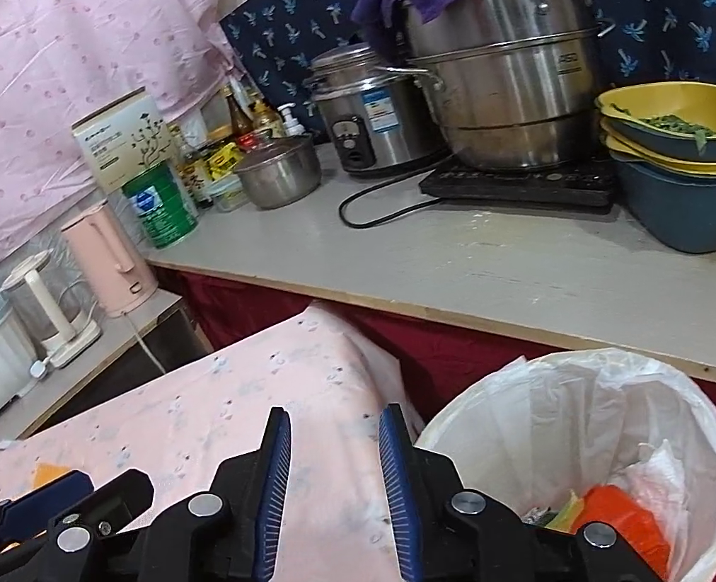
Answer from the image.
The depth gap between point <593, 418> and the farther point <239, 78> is 93.7 cm.
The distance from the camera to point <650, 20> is 55.0 cm.
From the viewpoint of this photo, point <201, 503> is 7.4 cm away.
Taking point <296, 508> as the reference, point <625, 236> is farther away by 11.0 cm.
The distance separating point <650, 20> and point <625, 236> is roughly 50.6 cm.
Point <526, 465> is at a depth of 39.4 cm.
